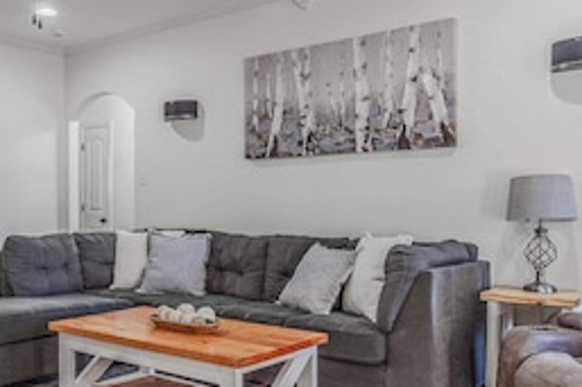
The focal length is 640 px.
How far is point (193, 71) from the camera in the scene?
5452 millimetres

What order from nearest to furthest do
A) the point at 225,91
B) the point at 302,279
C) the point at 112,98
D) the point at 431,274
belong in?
the point at 431,274
the point at 302,279
the point at 225,91
the point at 112,98

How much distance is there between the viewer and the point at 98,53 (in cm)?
607

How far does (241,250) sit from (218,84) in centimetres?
148

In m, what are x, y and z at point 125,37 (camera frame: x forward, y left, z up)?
(5.87, 1.56, 1.45)

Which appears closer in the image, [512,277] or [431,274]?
[431,274]

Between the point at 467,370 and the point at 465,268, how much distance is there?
552 mm

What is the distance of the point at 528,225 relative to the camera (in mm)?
4099

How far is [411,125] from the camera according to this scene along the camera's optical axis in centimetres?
443

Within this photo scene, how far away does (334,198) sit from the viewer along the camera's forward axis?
473 centimetres

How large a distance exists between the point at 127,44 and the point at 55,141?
123 centimetres

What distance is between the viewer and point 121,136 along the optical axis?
6261 millimetres

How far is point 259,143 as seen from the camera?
5.03 meters

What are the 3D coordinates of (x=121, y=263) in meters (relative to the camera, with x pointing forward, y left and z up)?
(4.77, 1.32, -0.54)

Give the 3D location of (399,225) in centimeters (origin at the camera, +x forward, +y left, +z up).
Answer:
(449, -67, -22)

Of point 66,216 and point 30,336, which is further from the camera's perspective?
point 66,216

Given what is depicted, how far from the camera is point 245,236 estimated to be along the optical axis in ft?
15.6

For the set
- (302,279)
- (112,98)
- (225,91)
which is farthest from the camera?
(112,98)

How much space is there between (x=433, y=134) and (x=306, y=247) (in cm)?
107

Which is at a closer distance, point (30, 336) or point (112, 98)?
point (30, 336)

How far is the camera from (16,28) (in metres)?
5.40

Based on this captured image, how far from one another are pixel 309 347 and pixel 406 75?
2208mm

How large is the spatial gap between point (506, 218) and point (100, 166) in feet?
12.6
